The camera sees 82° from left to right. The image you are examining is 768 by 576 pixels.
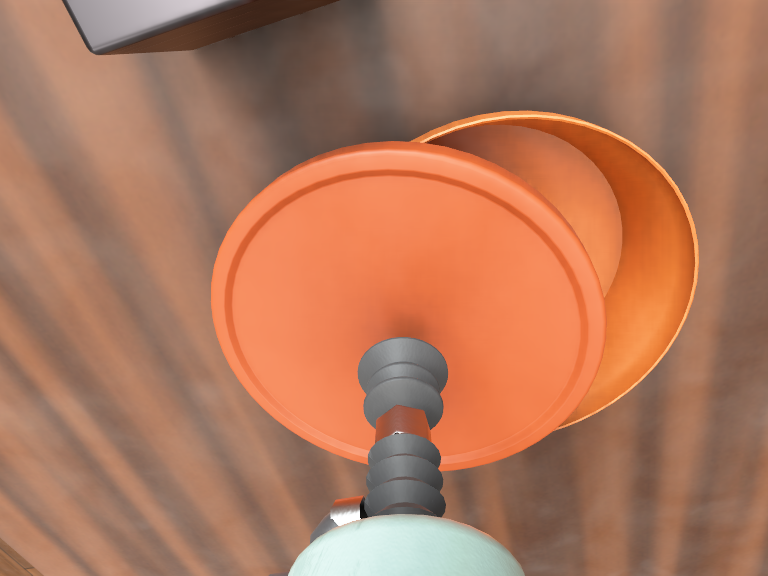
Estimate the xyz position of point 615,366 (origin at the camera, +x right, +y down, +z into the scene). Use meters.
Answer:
(0.085, 0.029, 0.164)

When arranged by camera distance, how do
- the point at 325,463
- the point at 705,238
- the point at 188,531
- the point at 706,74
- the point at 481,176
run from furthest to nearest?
the point at 188,531 > the point at 325,463 > the point at 705,238 > the point at 706,74 > the point at 481,176

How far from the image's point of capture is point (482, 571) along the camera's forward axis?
6.0 centimetres

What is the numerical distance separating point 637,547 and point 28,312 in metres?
0.34

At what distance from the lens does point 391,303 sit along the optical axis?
0.14 metres

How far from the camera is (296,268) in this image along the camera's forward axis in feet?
0.44

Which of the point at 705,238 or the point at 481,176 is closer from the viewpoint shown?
the point at 481,176

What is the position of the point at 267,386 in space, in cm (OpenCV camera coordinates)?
(-4.3, 3.6, 16.3)

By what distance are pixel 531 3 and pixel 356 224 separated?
0.08 meters

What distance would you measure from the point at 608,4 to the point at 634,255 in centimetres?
8.1

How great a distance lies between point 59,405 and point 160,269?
0.332 feet

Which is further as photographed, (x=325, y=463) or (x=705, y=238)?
(x=325, y=463)

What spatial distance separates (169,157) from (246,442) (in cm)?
14.2

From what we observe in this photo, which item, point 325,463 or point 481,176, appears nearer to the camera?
point 481,176

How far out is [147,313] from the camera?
0.19 m

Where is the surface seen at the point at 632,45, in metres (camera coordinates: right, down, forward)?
(0.076, -0.074, 0.135)

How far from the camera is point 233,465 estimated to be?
0.765 ft

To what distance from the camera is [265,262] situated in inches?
5.29

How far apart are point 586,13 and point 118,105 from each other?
150 mm

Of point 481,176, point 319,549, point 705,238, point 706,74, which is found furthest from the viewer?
point 705,238

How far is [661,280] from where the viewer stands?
149 mm

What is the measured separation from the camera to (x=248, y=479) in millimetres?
238

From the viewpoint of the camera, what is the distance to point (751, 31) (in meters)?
0.13
